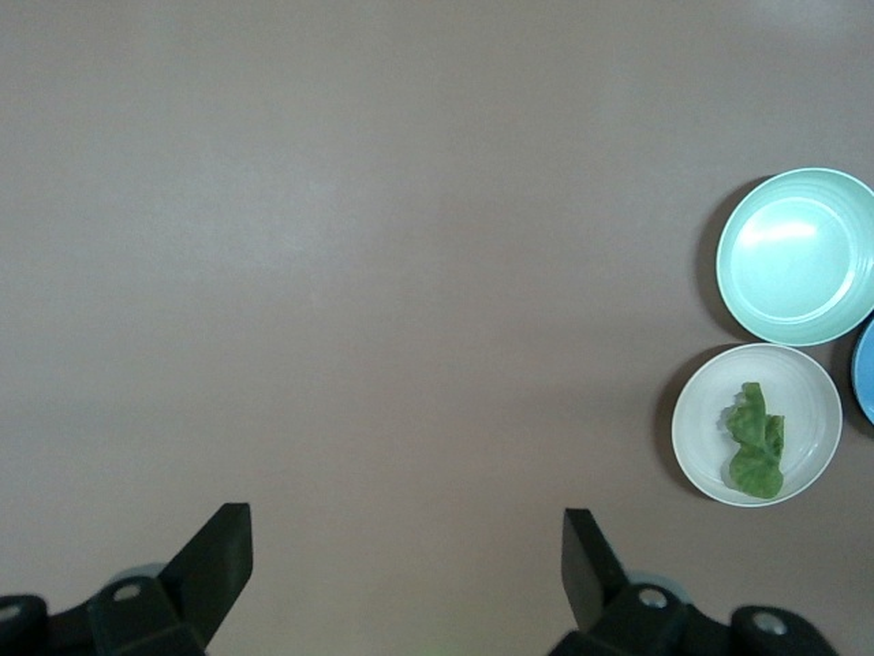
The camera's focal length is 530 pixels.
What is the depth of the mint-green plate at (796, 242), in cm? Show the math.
Physical size ≈ 19.5 cm
Opposite edges: (794, 170), (794, 345)
Size in the image = 345 - 170 = 175 px
Distance = focal length * physical size / size in the image = 530 * 19.5 / 175 = 59.1 cm
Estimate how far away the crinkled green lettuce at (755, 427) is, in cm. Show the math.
Physical size ≈ 13.5 cm
Opposite edges: (755, 383), (755, 495)
Size in the image = 495 - 383 = 112 px
Distance = focal length * physical size / size in the image = 530 * 13.5 / 112 = 63.9 cm
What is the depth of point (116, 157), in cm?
60.2
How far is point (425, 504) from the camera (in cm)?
65.3
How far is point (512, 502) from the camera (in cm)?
65.2
